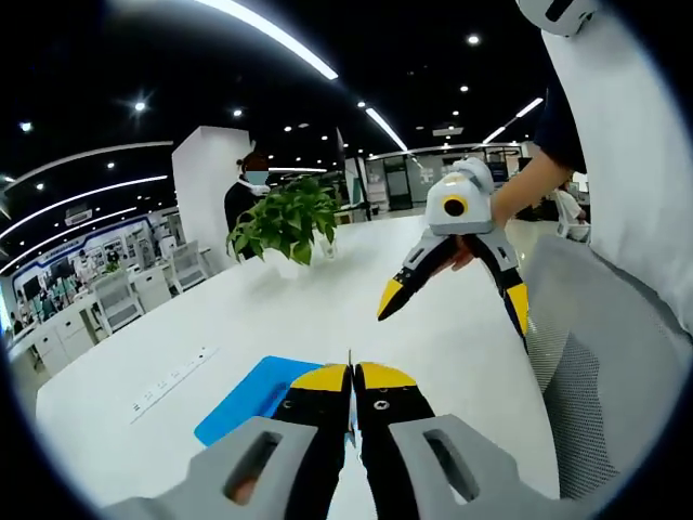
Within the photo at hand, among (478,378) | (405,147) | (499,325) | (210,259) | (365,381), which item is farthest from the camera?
(405,147)

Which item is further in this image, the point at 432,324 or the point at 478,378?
the point at 432,324

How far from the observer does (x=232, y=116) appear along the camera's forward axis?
2782 mm

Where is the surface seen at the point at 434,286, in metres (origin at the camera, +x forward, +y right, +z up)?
(0.528, 0.203, -0.063)

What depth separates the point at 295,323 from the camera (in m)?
0.48

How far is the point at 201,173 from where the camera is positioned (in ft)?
8.38

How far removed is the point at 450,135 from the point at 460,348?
20.205ft

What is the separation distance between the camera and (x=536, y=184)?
237 mm

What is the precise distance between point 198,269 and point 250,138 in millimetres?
2658

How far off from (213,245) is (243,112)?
7.145ft

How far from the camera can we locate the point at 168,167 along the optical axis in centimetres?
326.8

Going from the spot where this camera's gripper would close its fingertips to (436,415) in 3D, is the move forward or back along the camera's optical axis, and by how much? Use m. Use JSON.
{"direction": "forward", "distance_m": 0.089}

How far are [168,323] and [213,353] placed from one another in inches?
13.30

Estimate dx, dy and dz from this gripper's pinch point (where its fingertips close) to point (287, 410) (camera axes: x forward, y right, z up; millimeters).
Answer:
(-53, -25, 8)

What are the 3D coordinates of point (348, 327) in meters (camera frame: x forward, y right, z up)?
(0.431, -0.006, -0.130)

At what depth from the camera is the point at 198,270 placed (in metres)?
2.39

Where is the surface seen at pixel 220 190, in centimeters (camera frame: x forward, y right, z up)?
(278.4, -187.8, 100.9)

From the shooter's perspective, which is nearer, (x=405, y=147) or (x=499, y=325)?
(x=499, y=325)

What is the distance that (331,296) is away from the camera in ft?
1.92

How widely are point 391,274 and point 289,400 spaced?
1.997 ft

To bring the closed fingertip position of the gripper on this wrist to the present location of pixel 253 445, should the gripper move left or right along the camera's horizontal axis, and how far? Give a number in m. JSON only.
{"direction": "left", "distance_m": 0.030}

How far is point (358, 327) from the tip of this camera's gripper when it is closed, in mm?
317

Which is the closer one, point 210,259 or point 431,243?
point 431,243

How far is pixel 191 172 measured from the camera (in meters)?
2.62

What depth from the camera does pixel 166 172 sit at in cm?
340.3

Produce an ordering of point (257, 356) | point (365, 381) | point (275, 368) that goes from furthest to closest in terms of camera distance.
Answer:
point (257, 356) > point (275, 368) > point (365, 381)

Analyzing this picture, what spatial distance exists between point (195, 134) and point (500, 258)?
382.5 centimetres
